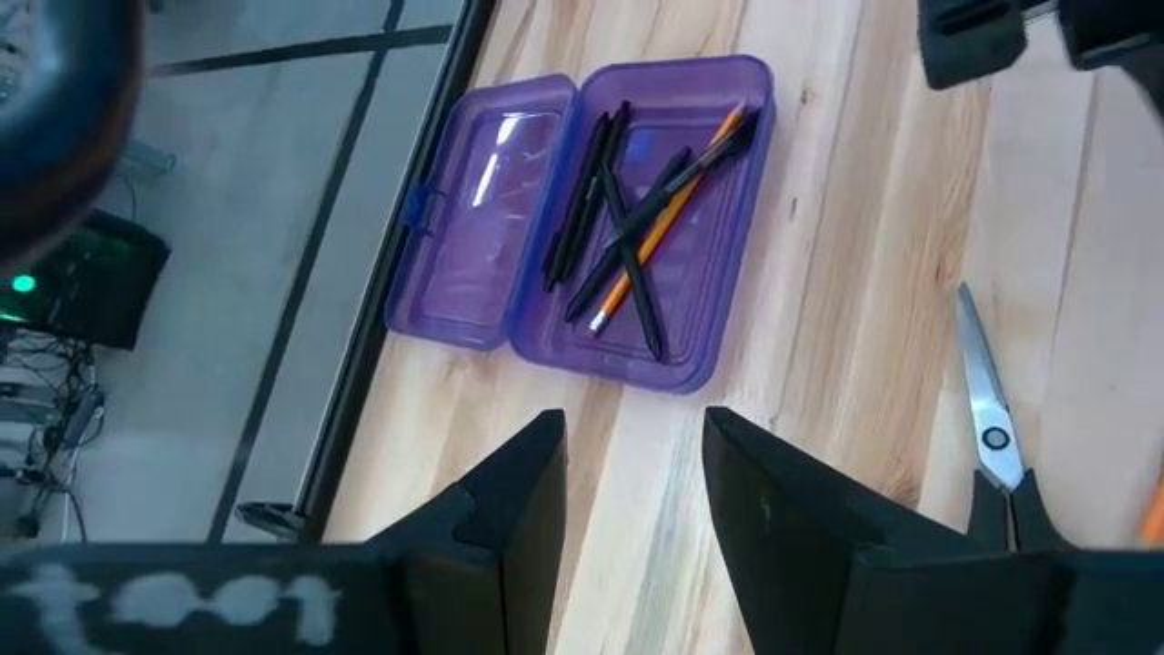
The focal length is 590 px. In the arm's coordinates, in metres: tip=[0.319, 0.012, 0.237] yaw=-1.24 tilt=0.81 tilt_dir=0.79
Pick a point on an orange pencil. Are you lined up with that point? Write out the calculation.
Orange pencil: at (615, 297)
Spot straight below the gripper: (798, 512)
Error right in the picture ≈ -0.099 m
Error up in the picture ≈ 0.141 m
Picture right, in the arm's axes = (cos(yaw), sin(yaw)) = (cos(-1.24), sin(-1.24)) = (0.325, -0.946)
Picture up, in the arm's axes = (-sin(yaw), cos(yaw)) = (0.946, 0.325)
Move = error right × picture right + error up × picture up = -0.099 × (0.325, -0.946) + 0.141 × (0.946, 0.325) = (0.101, 0.139) m
New position = tip + move = (0.319, 0.012) + (0.101, 0.139) = (0.420, 0.151) m
Length of the move = √(0.101² + 0.139²) = 0.172 m
Lined up (within 0.02 m)? 0.172 ≥ 0.02, so no
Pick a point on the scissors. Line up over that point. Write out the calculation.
Scissors: at (1012, 526)
Spot straight below the gripper: (798, 512)
Error right in the picture ≈ 0.095 m
Error up in the picture ≈ -0.009 m
Picture right, in the arm's axes = (cos(yaw), sin(yaw)) = (cos(-1.24), sin(-1.24)) = (0.325, -0.946)
Picture up, in the arm's axes = (-sin(yaw), cos(yaw)) = (0.946, 0.325)
Move = error right × picture right + error up × picture up = 0.095 × (0.325, -0.946) + (-0.009) × (0.946, 0.325) = (0.022, -0.093) m
New position = tip + move = (0.319, 0.012) + (0.022, -0.093) = (0.341, -0.081) m
Length of the move = √(0.022² + (-0.093)²) = 0.096 m
Lined up before moving (within 0.02 m)? 0.096 ≥ 0.02, so no
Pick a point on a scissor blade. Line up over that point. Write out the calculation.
Scissor blade: at (1001, 455)
Spot straight below the gripper: (798, 512)
Error right in the picture ≈ 0.097 m
Error up in the picture ≈ 0.023 m
Picture right, in the arm's axes = (cos(yaw), sin(yaw)) = (cos(-1.24), sin(-1.24)) = (0.325, -0.946)
Picture up, in the arm's axes = (-sin(yaw), cos(yaw)) = (0.946, 0.325)
Move = error right × picture right + error up × picture up = 0.097 × (0.325, -0.946) + 0.023 × (0.946, 0.325) = (0.053, -0.084) m
New position = tip + move = (0.319, 0.012) + (0.053, -0.084) = (0.372, -0.072) m
Length of the move = √(0.053² + (-0.084)²) = 0.099 m
Lined up before moving (within 0.02 m)? 0.099 ≥ 0.02, so no
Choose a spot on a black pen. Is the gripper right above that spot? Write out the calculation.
Black pen: at (628, 253)
Spot straight below the gripper: (798, 512)
Error right in the picture ≈ -0.087 m
Error up in the picture ≈ 0.168 m
Picture right, in the arm's axes = (cos(yaw), sin(yaw)) = (cos(-1.24), sin(-1.24)) = (0.325, -0.946)
Picture up, in the arm's axes = (-sin(yaw), cos(yaw)) = (0.946, 0.325)
Move = error right × picture right + error up × picture up = -0.087 × (0.325, -0.946) + 0.168 × (0.946, 0.325) = (0.131, 0.137) m
New position = tip + move = (0.319, 0.012) + (0.131, 0.137) = (0.450, 0.149) m
Length of the move = √(0.131² + 0.137²) = 0.190 m
Lined up (within 0.02 m)? 0.190 ≥ 0.02, so no
